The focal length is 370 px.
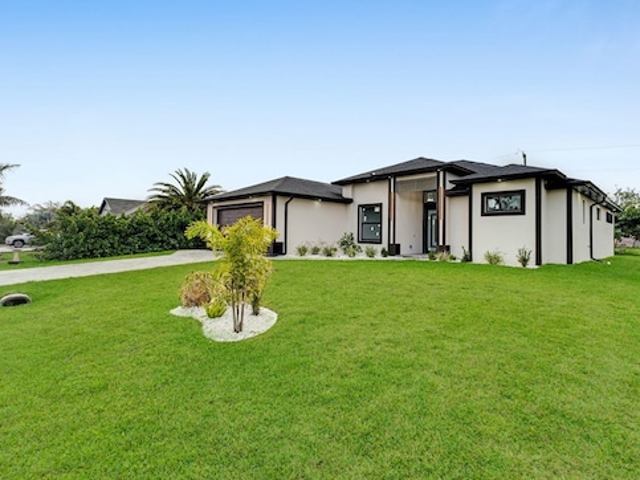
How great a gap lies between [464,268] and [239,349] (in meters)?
8.25

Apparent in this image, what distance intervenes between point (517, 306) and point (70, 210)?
22477 millimetres

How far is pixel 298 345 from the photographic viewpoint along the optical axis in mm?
5156

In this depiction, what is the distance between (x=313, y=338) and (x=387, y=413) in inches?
75.2

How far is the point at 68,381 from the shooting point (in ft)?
14.8

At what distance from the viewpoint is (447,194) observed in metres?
14.7

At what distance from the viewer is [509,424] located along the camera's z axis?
3.36 metres

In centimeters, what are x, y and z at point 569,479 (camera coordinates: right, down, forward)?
(185, 177, 277)

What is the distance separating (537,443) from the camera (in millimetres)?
3133

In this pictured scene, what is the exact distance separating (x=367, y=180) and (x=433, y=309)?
11.9 m

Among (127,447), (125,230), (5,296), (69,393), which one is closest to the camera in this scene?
(127,447)

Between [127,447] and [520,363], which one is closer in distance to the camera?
[127,447]

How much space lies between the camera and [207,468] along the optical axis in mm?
3034

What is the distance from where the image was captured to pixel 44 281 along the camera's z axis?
10.6 meters

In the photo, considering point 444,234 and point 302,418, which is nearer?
point 302,418

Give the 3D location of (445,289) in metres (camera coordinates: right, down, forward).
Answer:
(2.71, 1.06, 7.89)

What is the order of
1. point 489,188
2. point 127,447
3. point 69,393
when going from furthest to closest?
point 489,188, point 69,393, point 127,447

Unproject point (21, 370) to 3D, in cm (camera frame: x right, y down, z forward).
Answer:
(-377, 164, 485)

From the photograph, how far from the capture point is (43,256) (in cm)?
1723

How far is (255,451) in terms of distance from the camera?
3194 mm

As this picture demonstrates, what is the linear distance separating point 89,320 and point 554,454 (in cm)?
706

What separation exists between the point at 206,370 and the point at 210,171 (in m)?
21.7

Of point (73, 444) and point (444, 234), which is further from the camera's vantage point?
point (444, 234)
